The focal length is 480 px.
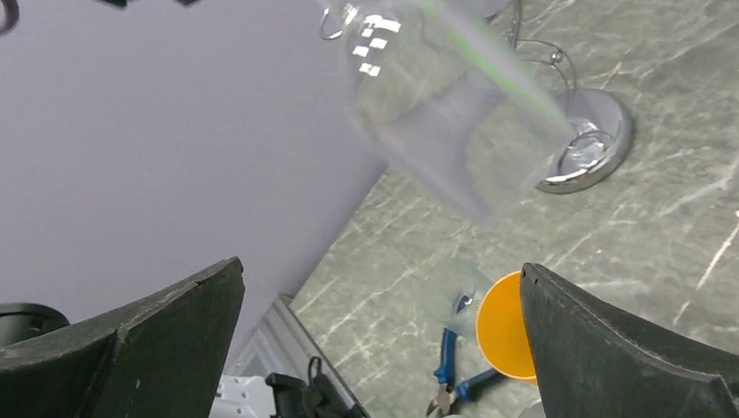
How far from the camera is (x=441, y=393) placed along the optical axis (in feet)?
1.741

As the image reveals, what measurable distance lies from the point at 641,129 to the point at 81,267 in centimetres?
74.0

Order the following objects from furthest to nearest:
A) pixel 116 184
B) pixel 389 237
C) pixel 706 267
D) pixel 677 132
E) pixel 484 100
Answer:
pixel 389 237 → pixel 116 184 → pixel 677 132 → pixel 706 267 → pixel 484 100

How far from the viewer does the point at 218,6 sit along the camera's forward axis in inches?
24.79

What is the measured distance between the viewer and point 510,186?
0.623ft

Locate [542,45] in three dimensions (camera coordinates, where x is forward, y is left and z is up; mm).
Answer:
(711, -264, 250)

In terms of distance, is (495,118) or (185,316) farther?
(495,118)

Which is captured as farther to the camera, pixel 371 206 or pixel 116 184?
pixel 371 206

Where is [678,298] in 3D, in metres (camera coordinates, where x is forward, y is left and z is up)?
(0.431, -0.293, -0.085)

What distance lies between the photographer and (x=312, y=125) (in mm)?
757

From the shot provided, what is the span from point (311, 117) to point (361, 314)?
31.2cm

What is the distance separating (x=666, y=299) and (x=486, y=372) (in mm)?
196

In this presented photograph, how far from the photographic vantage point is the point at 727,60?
0.506 m

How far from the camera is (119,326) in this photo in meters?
0.092

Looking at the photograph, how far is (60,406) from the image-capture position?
7.3 centimetres

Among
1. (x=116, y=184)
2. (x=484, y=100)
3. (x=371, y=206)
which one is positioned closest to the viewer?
(x=484, y=100)

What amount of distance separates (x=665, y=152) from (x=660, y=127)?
1.43 inches

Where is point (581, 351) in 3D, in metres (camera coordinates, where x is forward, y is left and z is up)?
(0.096, -0.044, -0.030)

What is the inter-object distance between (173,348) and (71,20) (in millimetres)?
597

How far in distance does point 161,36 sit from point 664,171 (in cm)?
61.7

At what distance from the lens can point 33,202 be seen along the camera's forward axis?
0.609 m

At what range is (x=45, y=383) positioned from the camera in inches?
2.74

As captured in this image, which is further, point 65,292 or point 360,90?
point 65,292
